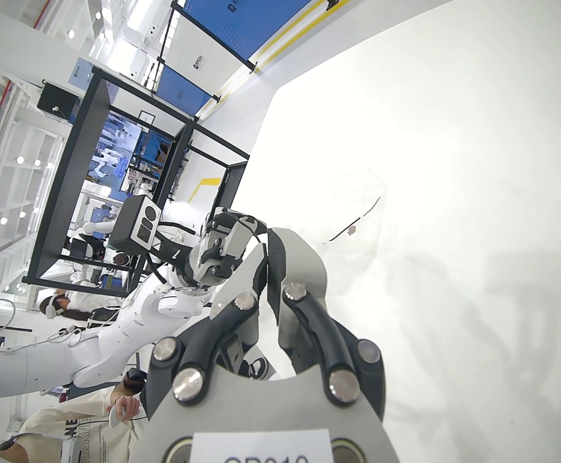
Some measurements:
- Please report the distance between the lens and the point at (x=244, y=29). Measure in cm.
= 215.8
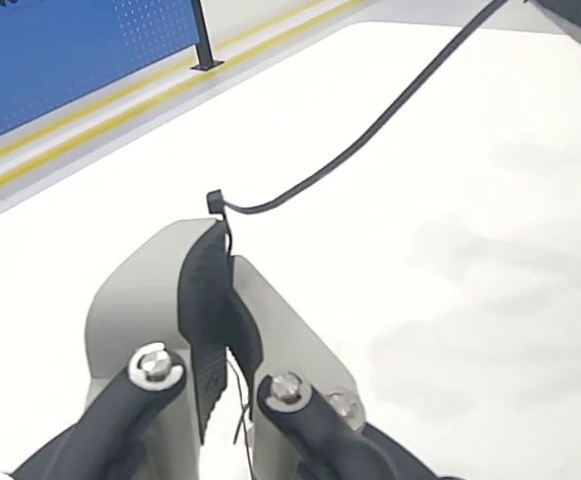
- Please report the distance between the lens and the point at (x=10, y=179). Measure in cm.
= 183.6
